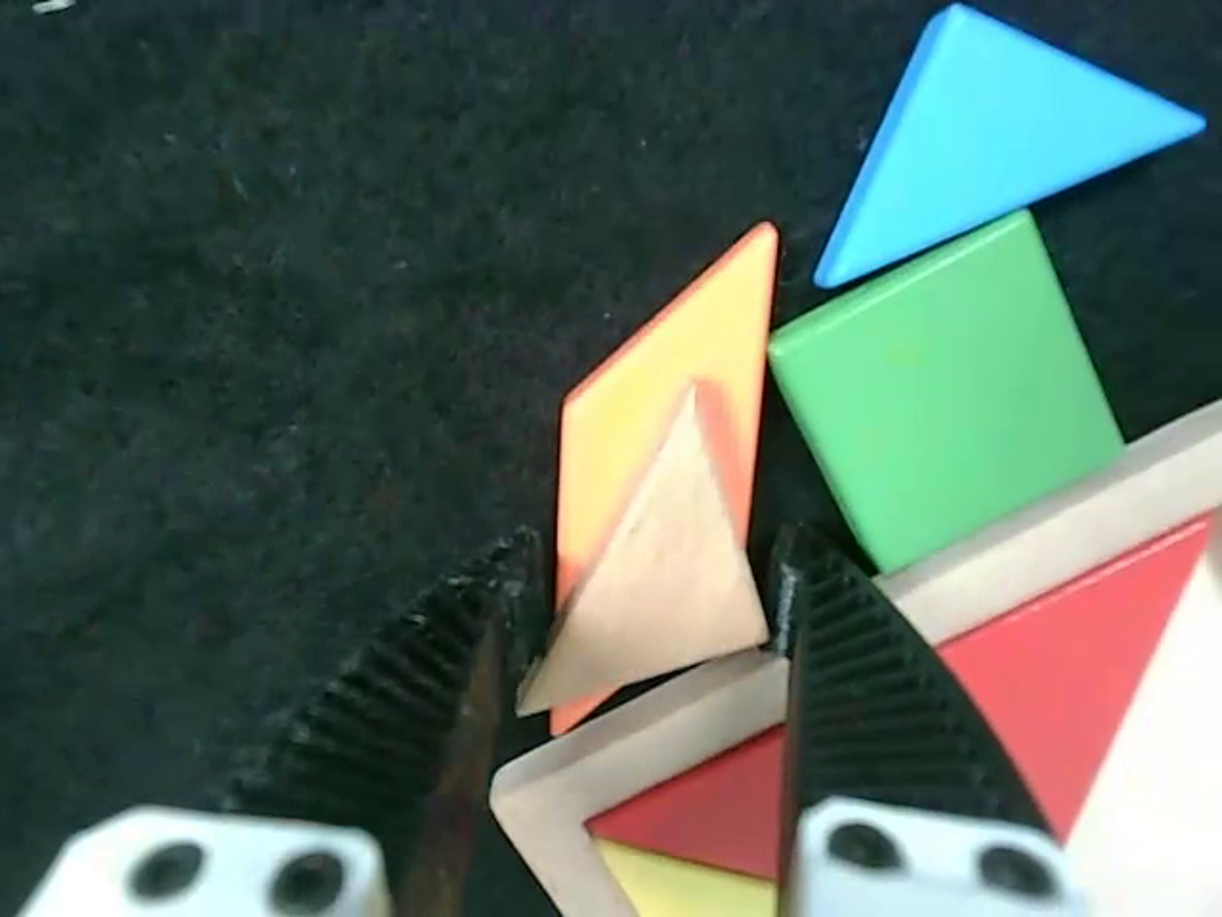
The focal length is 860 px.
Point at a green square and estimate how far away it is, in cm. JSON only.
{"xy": [946, 392], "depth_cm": 11.1}
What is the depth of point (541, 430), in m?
0.126
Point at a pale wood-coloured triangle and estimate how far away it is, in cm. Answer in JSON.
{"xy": [659, 575], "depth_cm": 11.1}
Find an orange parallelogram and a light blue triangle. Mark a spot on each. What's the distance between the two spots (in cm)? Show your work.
Orange parallelogram: at (669, 352), depth ~ 10.9 cm
Light blue triangle: at (993, 125), depth ~ 10.4 cm
Offset in the image plane ~ 4.7 cm
Depth offset = 10.9 - 10.4 = 0.5 cm
Distance = sqrt(offset in the image plane**2 + depth offset**2) = sqrt(4.7**2 + 0.5**2) = 4.7 cm
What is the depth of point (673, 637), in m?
0.113
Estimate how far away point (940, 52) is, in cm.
10.3
